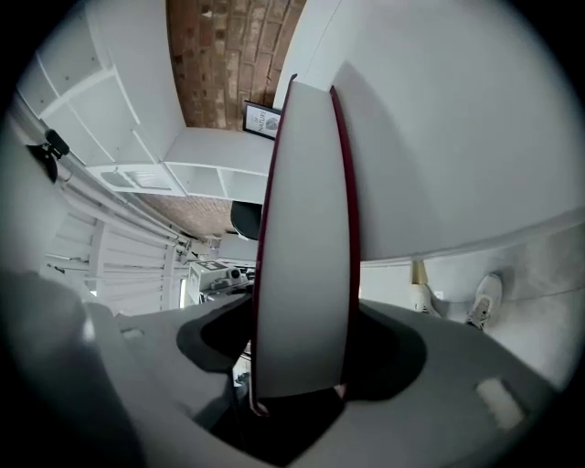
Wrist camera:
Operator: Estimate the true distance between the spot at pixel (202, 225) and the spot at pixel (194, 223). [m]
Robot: 0.155 m
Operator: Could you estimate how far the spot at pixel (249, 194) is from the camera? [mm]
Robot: 774 mm
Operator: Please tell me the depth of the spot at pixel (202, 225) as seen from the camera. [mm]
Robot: 2287 mm
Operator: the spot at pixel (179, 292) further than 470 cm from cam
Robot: No
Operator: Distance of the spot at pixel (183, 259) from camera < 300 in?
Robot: Yes
